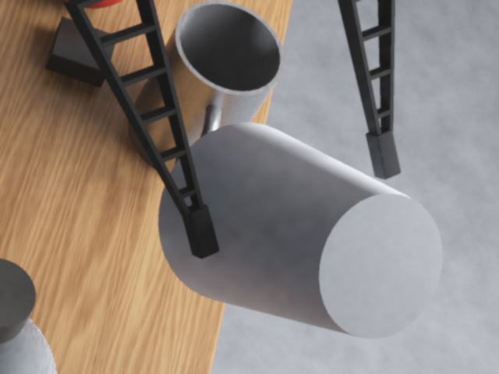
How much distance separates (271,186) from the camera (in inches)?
23.98

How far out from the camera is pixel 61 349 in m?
0.929

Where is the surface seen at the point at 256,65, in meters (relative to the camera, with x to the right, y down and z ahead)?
(0.005, -0.081, 1.009)

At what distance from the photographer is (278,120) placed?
2.061 meters

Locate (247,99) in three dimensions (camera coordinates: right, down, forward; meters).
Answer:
(-0.001, -0.056, 0.955)

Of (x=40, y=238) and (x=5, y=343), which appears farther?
(x=40, y=238)

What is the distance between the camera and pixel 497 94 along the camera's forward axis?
2.240 metres

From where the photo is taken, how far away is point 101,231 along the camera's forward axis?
0.984 meters

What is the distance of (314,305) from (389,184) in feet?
4.932

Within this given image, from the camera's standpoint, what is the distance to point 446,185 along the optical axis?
211.0cm

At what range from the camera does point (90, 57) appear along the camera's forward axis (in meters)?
1.031

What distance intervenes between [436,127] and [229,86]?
1.155 meters

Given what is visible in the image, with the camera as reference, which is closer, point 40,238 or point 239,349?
point 40,238

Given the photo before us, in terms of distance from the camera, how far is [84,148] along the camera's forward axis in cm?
101.3

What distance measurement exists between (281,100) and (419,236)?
1.497 meters

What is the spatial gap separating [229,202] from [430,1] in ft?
5.642

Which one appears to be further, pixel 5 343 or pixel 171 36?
pixel 171 36
